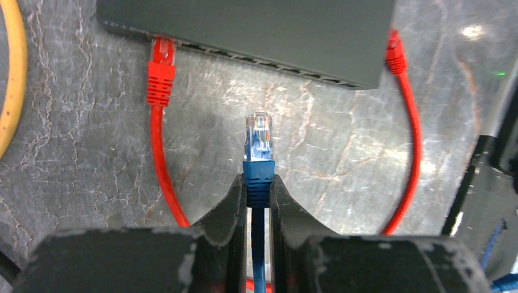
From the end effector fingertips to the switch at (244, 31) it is 0.080 meters.
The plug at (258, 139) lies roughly 0.035 meters from the fingertips.
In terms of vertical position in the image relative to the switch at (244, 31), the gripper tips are further down.
